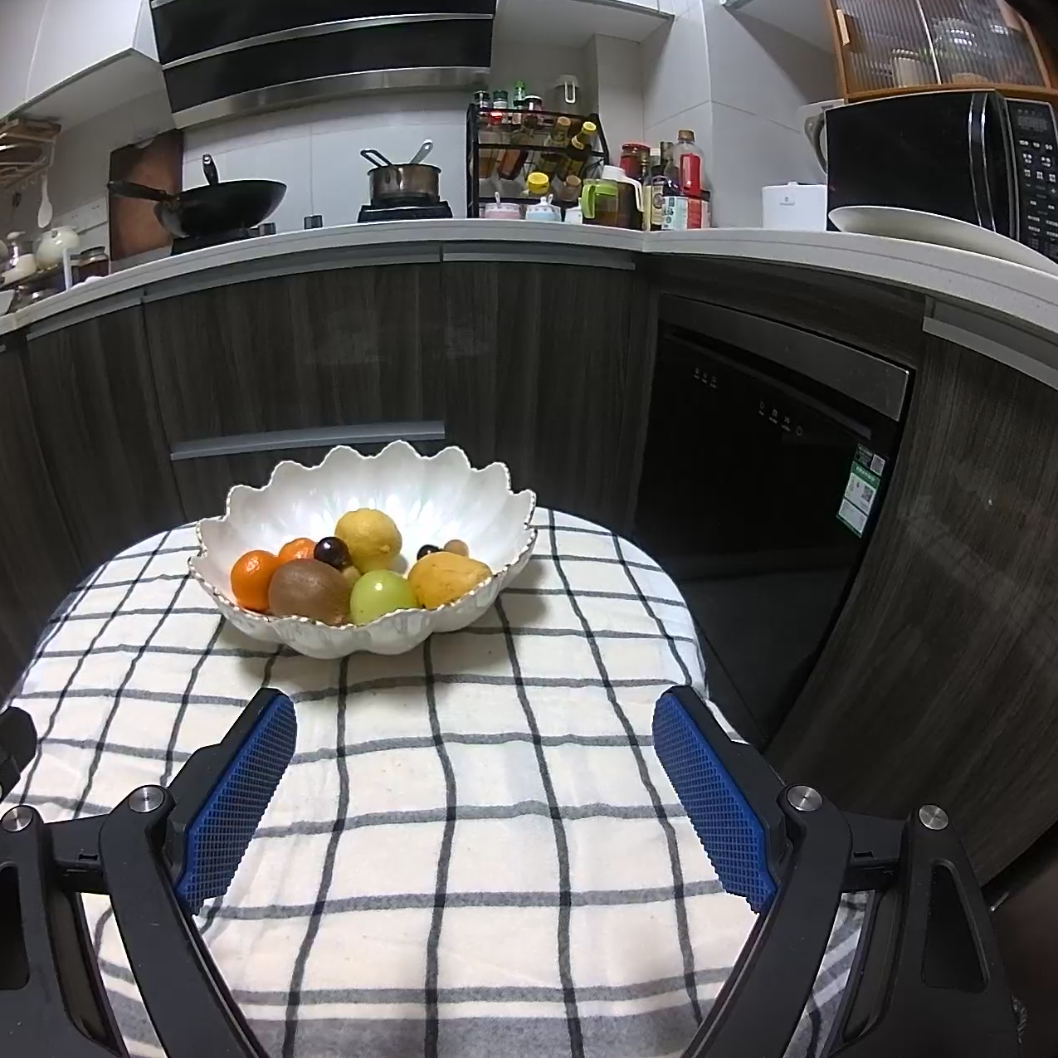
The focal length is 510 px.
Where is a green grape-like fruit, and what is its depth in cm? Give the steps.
Location: (383, 596)
Edge pixels: (349, 603), (407, 584)
Size in pixels = √((407 − 349)² + (603 − 584)²) = 61 px
Actual size ≈ 4.4 cm
Distance from the camera = focal length × actual size / size in pixels = 510 × 4.4 / 61 = 36.8 cm
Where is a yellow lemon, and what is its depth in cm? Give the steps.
Location: (368, 540)
Edge pixels: (348, 552), (395, 523)
Size in pixels = √((395 − 348)² + (552 − 523)²) = 55 px
Actual size ≈ 4.5 cm
Distance from the camera = focal length × actual size / size in pixels = 510 × 4.5 / 55 = 41.7 cm
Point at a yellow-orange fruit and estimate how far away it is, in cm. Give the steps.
Location: (447, 579)
Edge pixels: (413, 595), (472, 559)
Size in pixels = √((472 − 413)² + (595 − 559)²) = 69 px
Actual size ≈ 5.0 cm
Distance from the camera = focal length × actual size / size in pixels = 510 × 5.0 / 69 = 37.0 cm
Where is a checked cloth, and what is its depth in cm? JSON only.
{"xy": [466, 810], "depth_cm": 25.8}
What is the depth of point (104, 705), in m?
0.301
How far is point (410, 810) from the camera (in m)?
0.258
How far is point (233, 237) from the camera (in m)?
0.910
